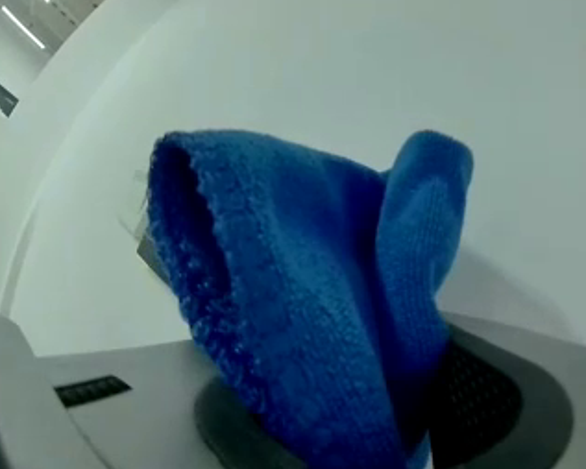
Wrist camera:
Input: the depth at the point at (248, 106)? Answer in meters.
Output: 0.266 meters
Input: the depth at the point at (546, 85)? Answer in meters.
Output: 0.088 meters
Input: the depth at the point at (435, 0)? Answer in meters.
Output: 0.168 meters
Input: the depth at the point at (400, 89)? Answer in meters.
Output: 0.153 meters
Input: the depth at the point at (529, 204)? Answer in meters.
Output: 0.084 meters
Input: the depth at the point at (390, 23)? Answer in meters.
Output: 0.190 meters
